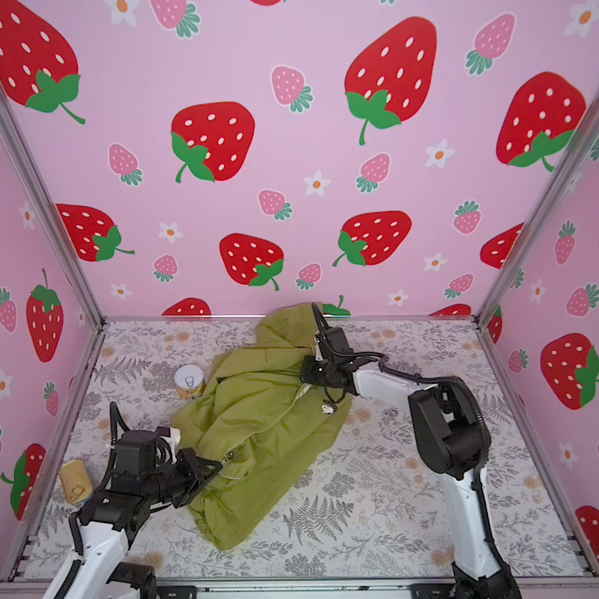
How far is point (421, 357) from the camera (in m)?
1.154
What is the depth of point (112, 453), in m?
0.635
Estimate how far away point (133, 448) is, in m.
0.627
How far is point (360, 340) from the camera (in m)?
1.194
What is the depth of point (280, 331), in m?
1.170
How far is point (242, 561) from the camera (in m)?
0.813
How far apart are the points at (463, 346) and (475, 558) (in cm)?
68.9
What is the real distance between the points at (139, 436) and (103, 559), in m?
0.192
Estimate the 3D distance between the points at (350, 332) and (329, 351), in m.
0.385
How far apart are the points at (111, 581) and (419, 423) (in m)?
0.547
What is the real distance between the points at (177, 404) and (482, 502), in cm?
71.9
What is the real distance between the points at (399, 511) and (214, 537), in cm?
39.9
